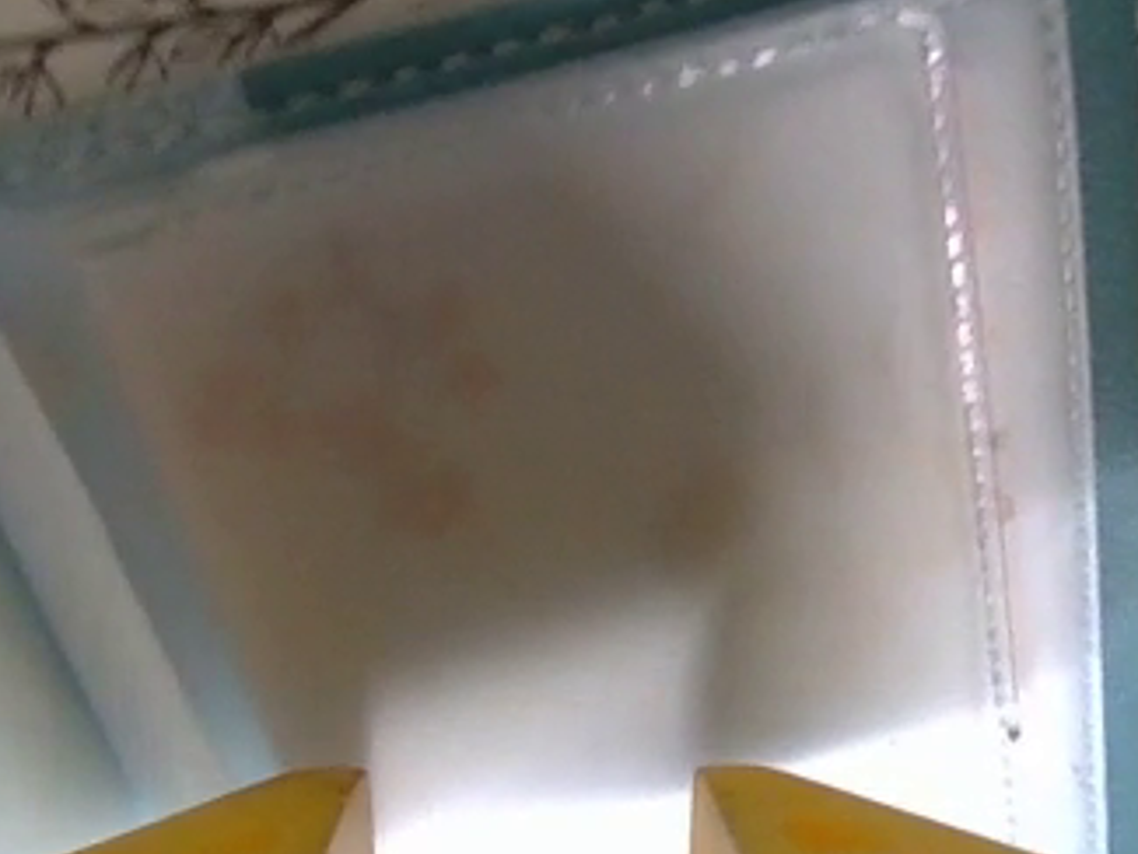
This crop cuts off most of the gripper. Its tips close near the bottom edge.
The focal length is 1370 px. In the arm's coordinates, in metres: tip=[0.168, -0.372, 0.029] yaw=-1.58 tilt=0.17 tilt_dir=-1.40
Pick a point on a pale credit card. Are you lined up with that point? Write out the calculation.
Pale credit card: at (425, 397)
Where the gripper would land: (516, 748)
Gap right in the picture ~ -0.005 m
Gap up in the picture ~ 0.029 m
Picture right, in the arm's axes = (cos(yaw), sin(yaw)) = (cos(-1.58), sin(-1.58)) = (-0.009, -1.000)
Picture up, in the arm's axes = (-sin(yaw), cos(yaw)) = (1.000, -0.009)
Move = gap right * picture right + gap up * picture up = -0.005 * (-0.009, -1.000) + 0.029 * (1.000, -0.009) = (0.029, 0.005) m
Target = tip + move = (0.168, -0.372) + (0.029, 0.005) = (0.197, -0.367) m
Distance to move = sqrt(0.029**2 + 0.005**2) = 0.029 m
Lined up (within 0.02 m)? 0.029 >= 0.02, so no
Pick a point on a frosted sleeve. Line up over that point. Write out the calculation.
Frosted sleeve: at (849, 362)
Where the gripper would land: (516, 748)
Gap right in the picture ~ 0.024 m
Gap up in the picture ~ 0.029 m
Picture right, in the arm's axes = (cos(yaw), sin(yaw)) = (cos(-1.58), sin(-1.58)) = (-0.009, -1.000)
Picture up, in the arm's axes = (-sin(yaw), cos(yaw)) = (1.000, -0.009)
Move = gap right * picture right + gap up * picture up = 0.024 * (-0.009, -1.000) + 0.029 * (1.000, -0.009) = (0.029, -0.024) m
Target = tip + move = (0.168, -0.372) + (0.029, -0.024) = (0.197, -0.396) m
Distance to move = sqrt(0.029**2 + (-0.024)**2) = 0.038 m
Lined up already (within 0.02 m)? 0.038 >= 0.02, so no
